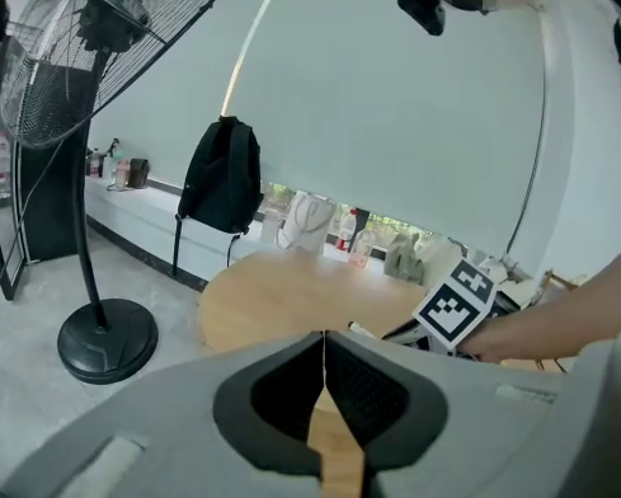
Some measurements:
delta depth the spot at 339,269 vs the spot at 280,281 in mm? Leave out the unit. 149
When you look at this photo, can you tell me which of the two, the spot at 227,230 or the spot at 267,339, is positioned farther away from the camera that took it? spot at 227,230
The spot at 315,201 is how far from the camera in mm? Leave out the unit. 790
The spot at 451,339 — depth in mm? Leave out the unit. 172
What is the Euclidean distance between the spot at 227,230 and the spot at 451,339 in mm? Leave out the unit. 830
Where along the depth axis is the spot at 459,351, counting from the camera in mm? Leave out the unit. 185
